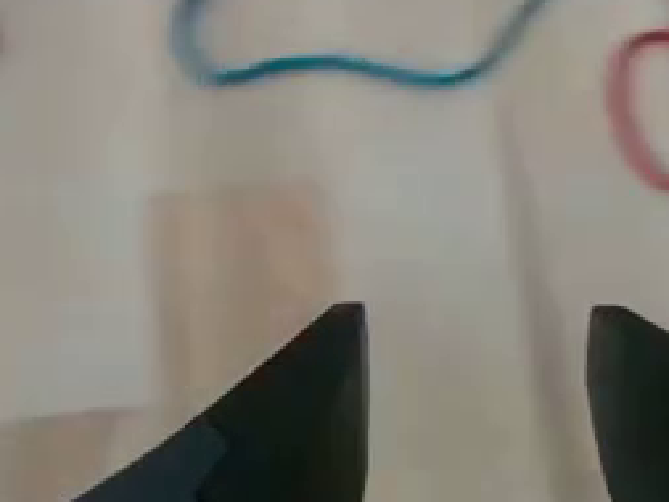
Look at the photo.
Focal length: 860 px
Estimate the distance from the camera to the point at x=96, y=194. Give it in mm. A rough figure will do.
209 millimeters

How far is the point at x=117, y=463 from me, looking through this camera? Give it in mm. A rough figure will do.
204 millimeters

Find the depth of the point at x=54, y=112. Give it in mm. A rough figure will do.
211 millimeters

